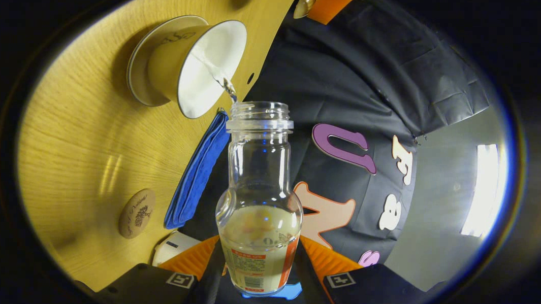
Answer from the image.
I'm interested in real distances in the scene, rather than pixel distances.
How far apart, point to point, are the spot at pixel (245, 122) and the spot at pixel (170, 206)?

33.6 centimeters

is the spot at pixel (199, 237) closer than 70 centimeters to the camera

yes

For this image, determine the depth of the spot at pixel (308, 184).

61.7 centimeters

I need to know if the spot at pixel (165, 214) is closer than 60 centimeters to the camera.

yes

